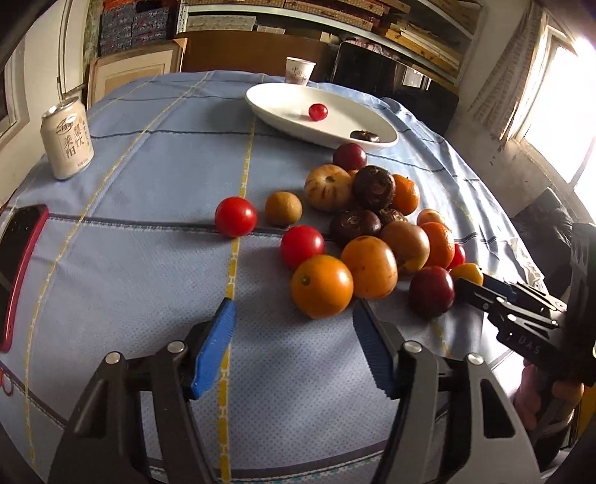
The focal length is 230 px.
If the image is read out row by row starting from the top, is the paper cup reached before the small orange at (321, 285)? yes
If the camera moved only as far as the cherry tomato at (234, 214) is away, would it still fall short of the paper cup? yes
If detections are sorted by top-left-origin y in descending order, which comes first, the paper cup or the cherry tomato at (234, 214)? the cherry tomato
